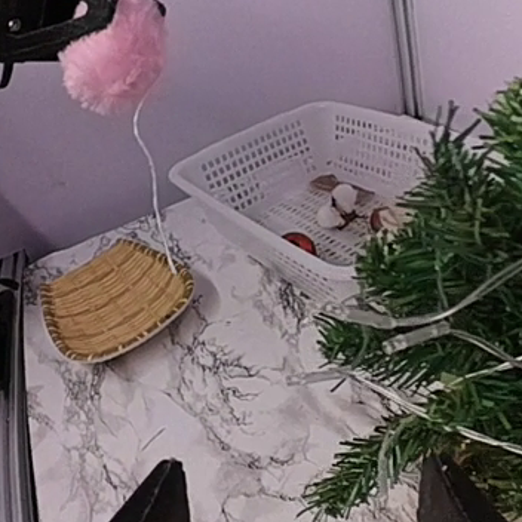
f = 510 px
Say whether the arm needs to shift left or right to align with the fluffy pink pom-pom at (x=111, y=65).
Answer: Left.
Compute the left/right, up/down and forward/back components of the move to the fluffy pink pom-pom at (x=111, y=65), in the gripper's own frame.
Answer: Left by 8.4 centimetres, up by 5.8 centimetres, forward by 16.1 centimetres.
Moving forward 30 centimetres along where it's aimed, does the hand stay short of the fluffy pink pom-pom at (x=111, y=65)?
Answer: No.
